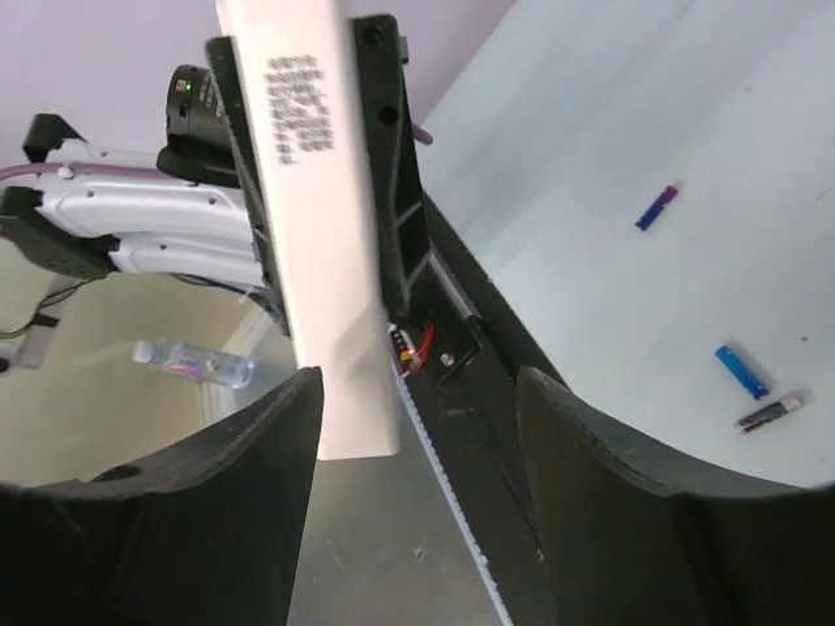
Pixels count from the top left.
Prompt: How much more forward travel do the fingers need to be level with the blue battery? [centimetres] Round it. Say it as you would aloud.
Response: Eleven centimetres.

Prompt: Which way is the blue battery from the fingertips, left or right, and how far? [centimetres] Round it. Say it as you would aloud.
Response: Right by twenty-three centimetres.

